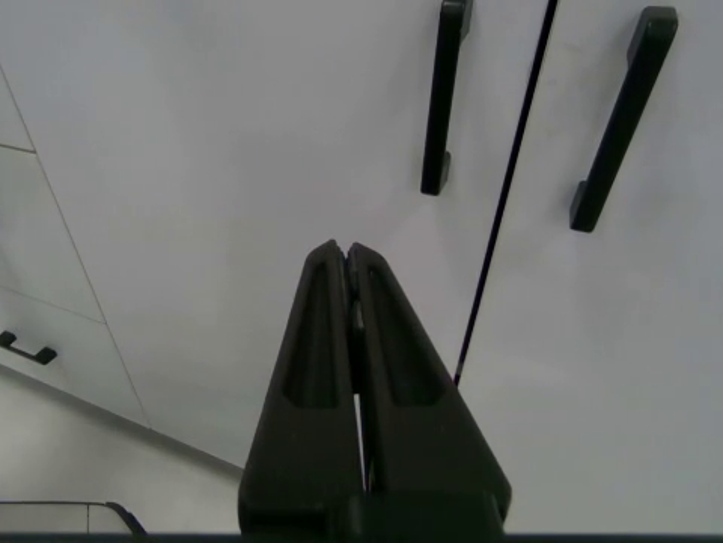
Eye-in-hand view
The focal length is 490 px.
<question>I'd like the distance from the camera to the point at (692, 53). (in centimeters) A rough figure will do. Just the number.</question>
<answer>22</answer>
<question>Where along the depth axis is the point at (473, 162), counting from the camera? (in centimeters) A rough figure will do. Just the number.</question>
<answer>28</answer>
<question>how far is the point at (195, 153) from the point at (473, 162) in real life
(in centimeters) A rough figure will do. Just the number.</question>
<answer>20</answer>
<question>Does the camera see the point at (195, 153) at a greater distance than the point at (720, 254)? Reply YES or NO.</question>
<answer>YES</answer>
